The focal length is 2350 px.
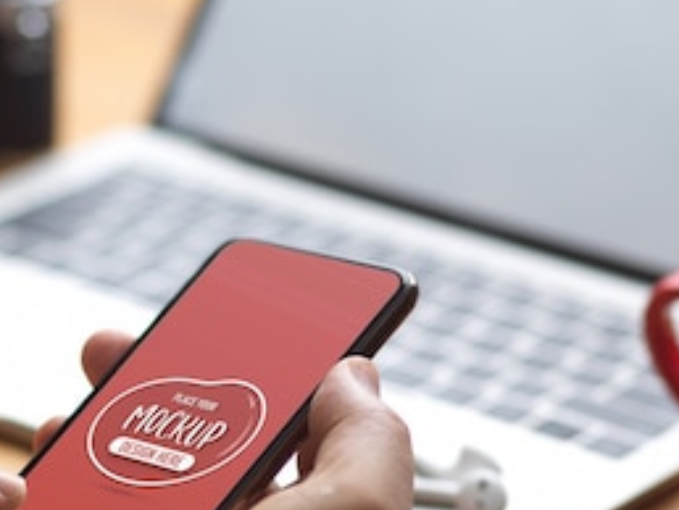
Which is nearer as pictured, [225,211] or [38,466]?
[38,466]

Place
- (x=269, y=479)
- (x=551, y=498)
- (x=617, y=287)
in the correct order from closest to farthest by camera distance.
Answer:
(x=269, y=479), (x=551, y=498), (x=617, y=287)

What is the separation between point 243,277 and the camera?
0.80 metres

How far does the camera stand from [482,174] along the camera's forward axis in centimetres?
110

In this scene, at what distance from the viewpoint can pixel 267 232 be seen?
1.08 metres

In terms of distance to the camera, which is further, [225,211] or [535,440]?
[225,211]

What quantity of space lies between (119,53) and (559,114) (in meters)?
0.34

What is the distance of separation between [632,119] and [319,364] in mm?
369

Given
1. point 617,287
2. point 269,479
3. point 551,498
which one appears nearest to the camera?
point 269,479

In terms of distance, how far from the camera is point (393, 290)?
77 centimetres

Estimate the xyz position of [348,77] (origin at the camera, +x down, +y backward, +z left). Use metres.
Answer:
(-0.09, -1.15, 0.00)

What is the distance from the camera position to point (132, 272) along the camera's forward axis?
3.42 ft

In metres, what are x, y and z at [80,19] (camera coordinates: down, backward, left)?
(-0.14, -1.41, 0.15)

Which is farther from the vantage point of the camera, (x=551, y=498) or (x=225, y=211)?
(x=225, y=211)

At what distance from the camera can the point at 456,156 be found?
111cm

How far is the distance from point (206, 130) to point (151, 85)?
0.46ft

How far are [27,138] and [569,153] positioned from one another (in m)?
0.28

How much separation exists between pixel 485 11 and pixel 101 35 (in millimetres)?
323

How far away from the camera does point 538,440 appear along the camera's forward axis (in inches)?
36.2

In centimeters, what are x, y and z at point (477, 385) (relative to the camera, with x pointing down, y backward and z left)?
(5, -96, -6)

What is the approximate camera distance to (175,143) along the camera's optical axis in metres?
1.18

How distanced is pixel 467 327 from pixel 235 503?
30cm

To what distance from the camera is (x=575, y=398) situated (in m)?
0.95
